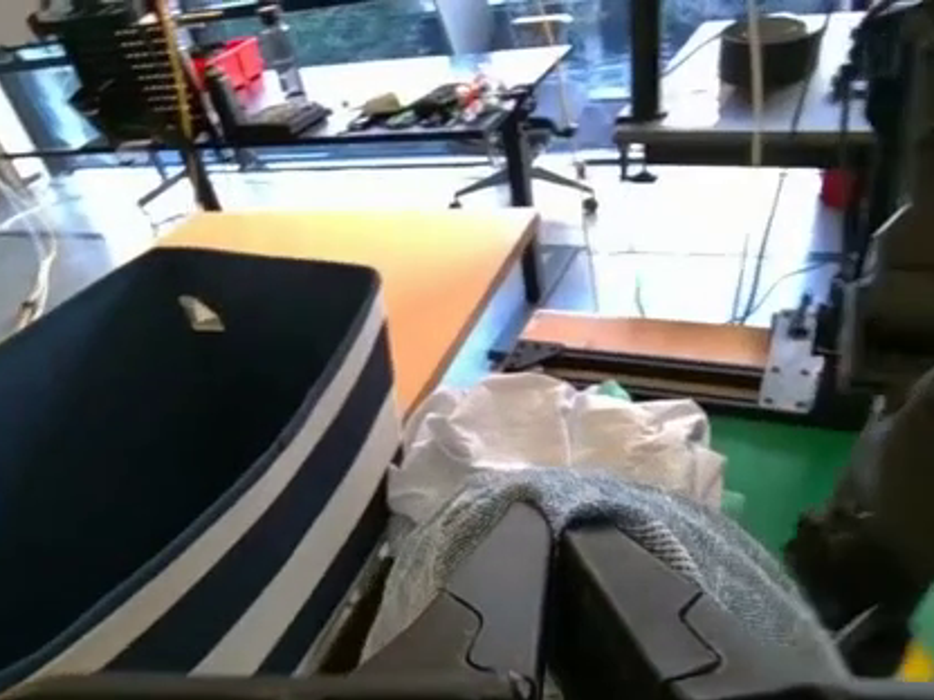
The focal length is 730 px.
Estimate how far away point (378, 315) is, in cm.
55.9
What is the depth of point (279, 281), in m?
0.606
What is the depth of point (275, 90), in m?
2.274
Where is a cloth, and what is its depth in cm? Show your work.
Position in the image: (510, 425)
Endpoints: (404, 451), (705, 435)
Apparent size = √((705 − 404)² + (451 − 435)²) = 301 px
Actual size ≈ 27.4 cm
Depth = focal length × actual size ÷ apparent size = 730 × 27.4 ÷ 301 = 66.5 cm
